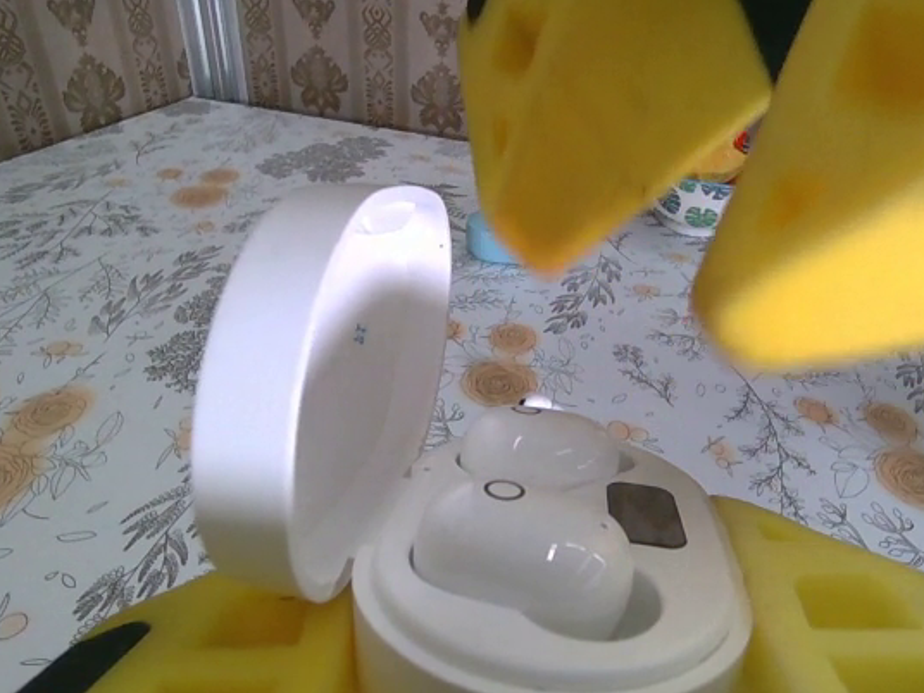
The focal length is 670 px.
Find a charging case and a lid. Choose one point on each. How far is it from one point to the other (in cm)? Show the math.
Charging case: pixel (285, 326), depth ≈ 5.1 cm
Lid: pixel (312, 478), depth ≈ 5.9 cm
Gap across the image ≈ 1.4 cm
Depth gap = 5.9 - 5.1 = 0.8 cm
Distance = √(gap across the image² + depth gap²) = √(1.4² + 0.8²) = 1.6 cm
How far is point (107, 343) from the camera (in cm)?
34.0
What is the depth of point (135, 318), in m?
0.36
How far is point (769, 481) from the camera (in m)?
0.30
